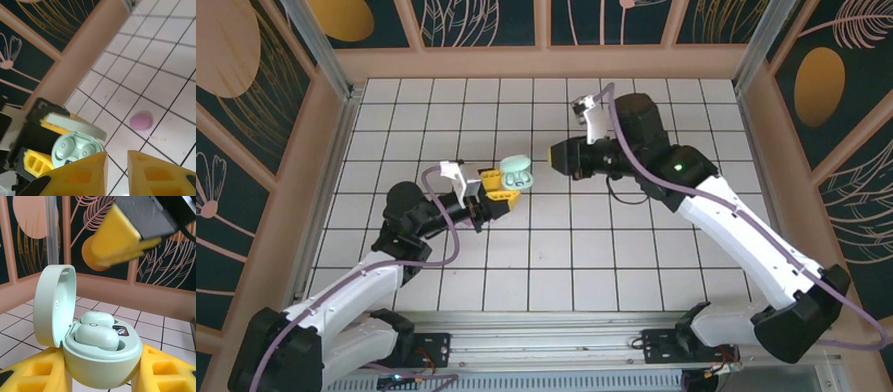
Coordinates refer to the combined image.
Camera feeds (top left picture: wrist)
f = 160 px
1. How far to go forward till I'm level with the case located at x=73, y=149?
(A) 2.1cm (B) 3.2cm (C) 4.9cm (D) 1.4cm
C
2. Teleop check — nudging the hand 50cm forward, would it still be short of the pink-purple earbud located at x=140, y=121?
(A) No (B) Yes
A
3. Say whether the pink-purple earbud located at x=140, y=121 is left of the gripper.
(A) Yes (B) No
B
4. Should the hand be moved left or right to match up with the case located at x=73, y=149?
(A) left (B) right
A
